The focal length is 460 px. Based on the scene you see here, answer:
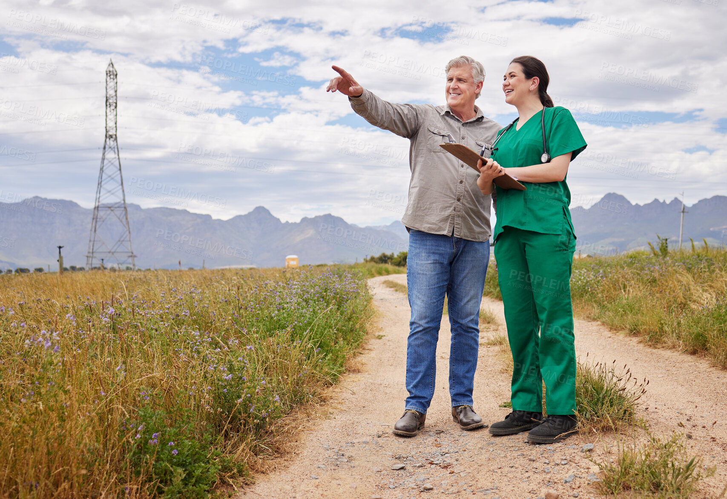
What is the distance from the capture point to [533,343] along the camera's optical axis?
303 centimetres

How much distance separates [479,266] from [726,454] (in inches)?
70.6

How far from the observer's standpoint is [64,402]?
2301 millimetres

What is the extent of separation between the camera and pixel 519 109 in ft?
10.1

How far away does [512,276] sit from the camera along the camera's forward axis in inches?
118

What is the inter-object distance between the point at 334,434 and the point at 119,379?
1523mm

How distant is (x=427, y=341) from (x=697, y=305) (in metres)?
4.63

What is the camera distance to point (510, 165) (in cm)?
303

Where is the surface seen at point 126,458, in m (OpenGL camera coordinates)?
(-1.09, -0.96, -2.13)

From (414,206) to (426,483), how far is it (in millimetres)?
1854

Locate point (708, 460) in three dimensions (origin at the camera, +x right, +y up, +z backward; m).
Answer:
(1.88, -1.15, -2.51)

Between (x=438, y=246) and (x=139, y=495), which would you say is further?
(x=438, y=246)

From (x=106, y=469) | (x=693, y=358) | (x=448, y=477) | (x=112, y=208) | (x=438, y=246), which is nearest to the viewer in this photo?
(x=106, y=469)

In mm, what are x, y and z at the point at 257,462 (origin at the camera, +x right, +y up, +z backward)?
(-633, -1273, -2754)

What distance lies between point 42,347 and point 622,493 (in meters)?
3.36

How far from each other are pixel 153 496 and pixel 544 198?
2632 mm

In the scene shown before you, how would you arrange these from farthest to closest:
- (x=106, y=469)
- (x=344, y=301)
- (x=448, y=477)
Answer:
(x=344, y=301), (x=448, y=477), (x=106, y=469)

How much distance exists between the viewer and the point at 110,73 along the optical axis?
28391 millimetres

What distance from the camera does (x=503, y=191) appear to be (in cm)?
307

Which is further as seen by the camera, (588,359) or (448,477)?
(588,359)

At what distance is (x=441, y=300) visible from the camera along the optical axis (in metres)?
3.47

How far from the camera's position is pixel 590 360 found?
17.8 ft

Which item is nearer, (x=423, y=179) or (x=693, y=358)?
(x=423, y=179)
